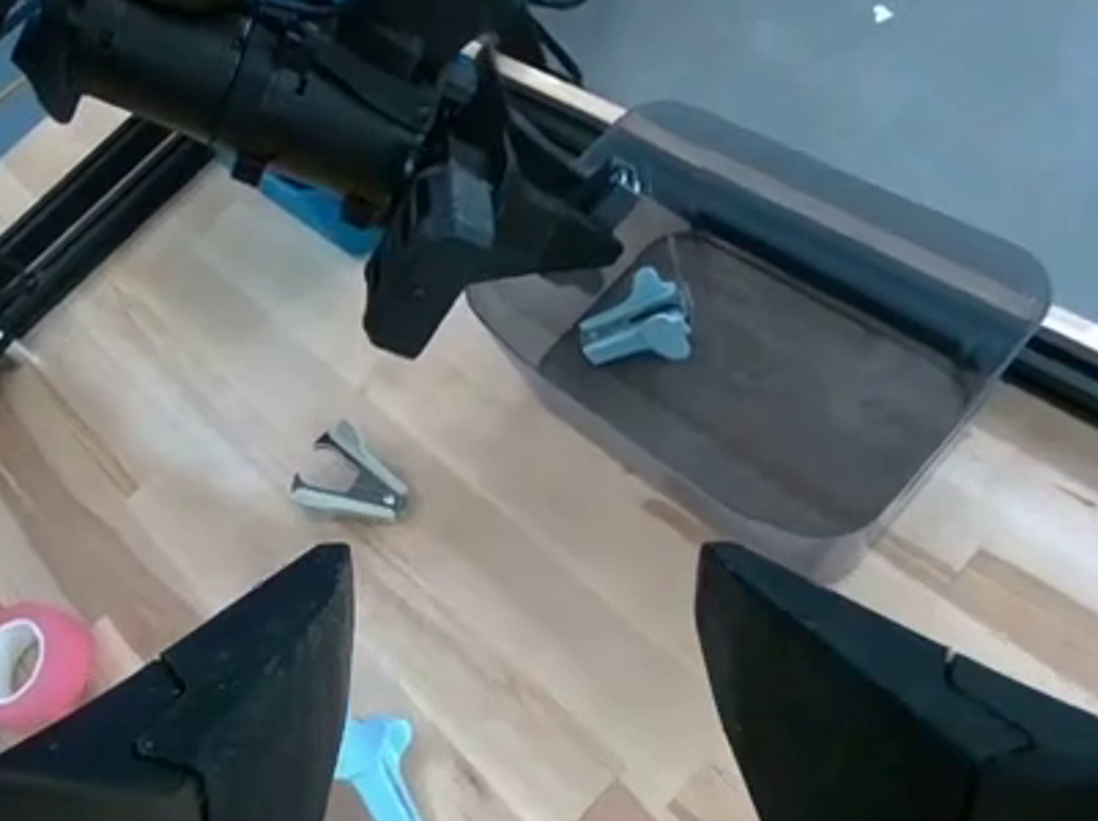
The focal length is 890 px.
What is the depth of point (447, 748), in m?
0.385
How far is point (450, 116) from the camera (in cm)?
32.8
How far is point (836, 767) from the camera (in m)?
0.076
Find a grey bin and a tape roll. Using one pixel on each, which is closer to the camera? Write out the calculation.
Grey bin: pixel (866, 310), depth ≈ 41.2 cm
Tape roll: pixel (28, 666), depth ≈ 46.3 cm
Depths: 41.2 < 46.3
Closer to the camera: grey bin
